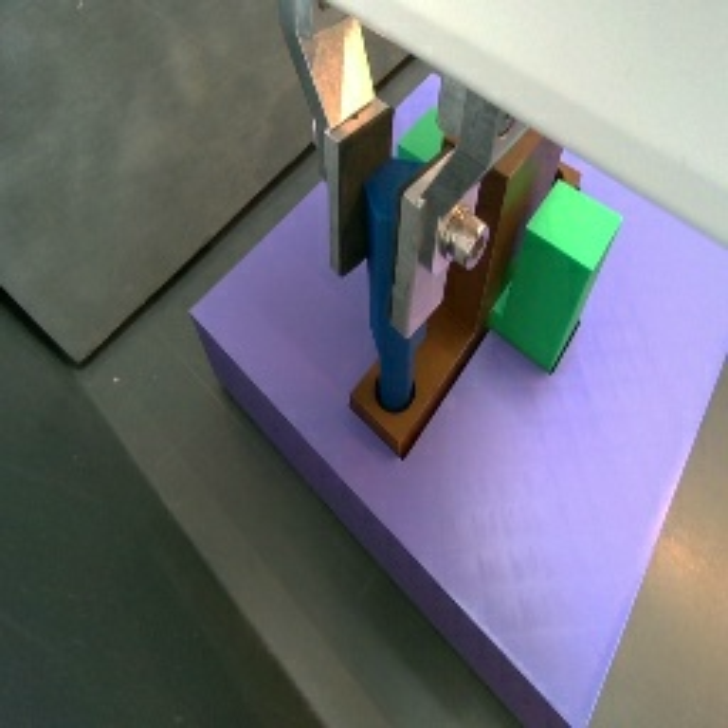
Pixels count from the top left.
Query: Is the spot at (106, 518) out past 12 cm from the camera? (Y/N)
Result: Y.
Query: Taking 9.6 cm as the threshold, is the spot at (689, 69) beyond it from the camera? (Y/N)
Result: N.
Query: How far from the camera would you say the spot at (260, 356) is? Answer in cm. No need to be exact.
Result: ~23 cm.
Query: For the log: distance between the spot at (632, 325) and the spot at (709, 348)? Answer in cm. No need to be exact.
Result: ~4 cm.
Query: The spot at (644, 302) vs the spot at (590, 152): is the first one nearer the camera? (Y/N)
Result: N.
Query: How far does the camera sit from the spot at (709, 348)? Answer in cm. No need to be exact.
Result: ~22 cm.
Query: What depth would a depth sensor at the camera report for the spot at (632, 325)? Answer in cm. No need to be exact.
Result: ~23 cm.
